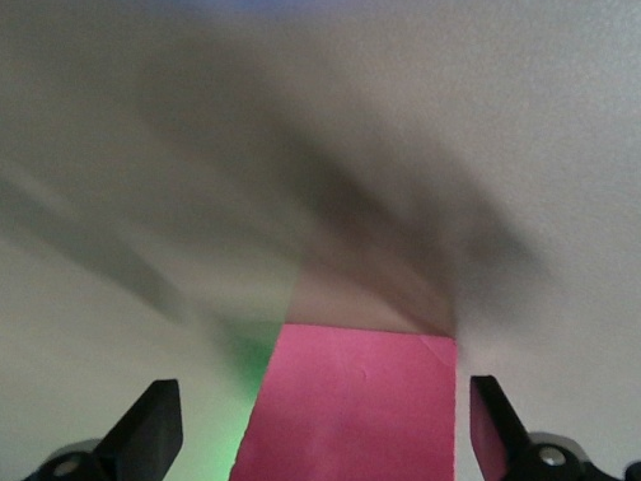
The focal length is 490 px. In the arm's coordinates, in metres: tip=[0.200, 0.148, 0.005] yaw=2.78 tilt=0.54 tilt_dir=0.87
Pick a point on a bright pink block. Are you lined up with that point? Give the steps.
Bright pink block: pixel (351, 425)
Going straight down, the gripper lands at: (334, 353)
Error right in the image ≈ 0.013 m
Error up in the image ≈ 0.014 m, after correcting for the viewing angle (in raw pixels, the point is below the landing spot)
Image right, in the arm's axes = (cos(yaw), sin(yaw)) = (cos(2.78), sin(2.78)) = (-0.935, 0.354)
Image up, in the arm's axes = (-sin(yaw), cos(yaw)) = (-0.354, -0.935)
Move = error right × image right + error up × image up = 0.013 × (-0.935, 0.354) + 0.014 × (-0.354, -0.935) = (-0.017, -0.008) m
Target = tip + move = (0.200, 0.148) + (-0.017, -0.008) = (0.183, 0.140) m
Length of the move = √((-0.017)² + (-0.008)²) = 0.019 m
Lined up (within 0.02 m)? 0.019 < 0.02, so yes
